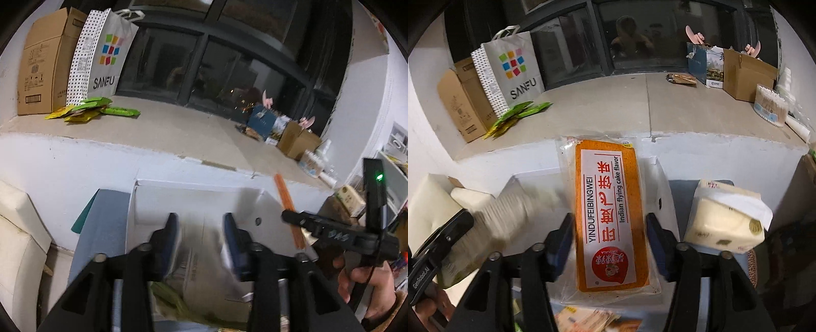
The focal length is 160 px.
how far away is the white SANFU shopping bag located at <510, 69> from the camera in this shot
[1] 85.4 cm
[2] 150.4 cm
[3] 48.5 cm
3
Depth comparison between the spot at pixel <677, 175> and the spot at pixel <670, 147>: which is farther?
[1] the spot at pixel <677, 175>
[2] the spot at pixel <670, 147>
1
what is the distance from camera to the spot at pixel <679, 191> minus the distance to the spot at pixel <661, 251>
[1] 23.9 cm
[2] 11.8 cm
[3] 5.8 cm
1
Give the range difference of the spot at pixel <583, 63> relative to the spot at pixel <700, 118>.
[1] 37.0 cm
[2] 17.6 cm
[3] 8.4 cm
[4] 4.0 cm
1
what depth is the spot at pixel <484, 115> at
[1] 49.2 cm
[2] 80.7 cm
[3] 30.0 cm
1
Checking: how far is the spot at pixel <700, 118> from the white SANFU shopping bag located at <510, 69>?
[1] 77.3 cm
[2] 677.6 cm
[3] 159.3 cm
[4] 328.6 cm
1
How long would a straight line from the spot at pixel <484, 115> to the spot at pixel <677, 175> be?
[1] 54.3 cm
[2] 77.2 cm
2
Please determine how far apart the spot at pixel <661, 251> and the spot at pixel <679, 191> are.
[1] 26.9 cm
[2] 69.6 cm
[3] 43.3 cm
1
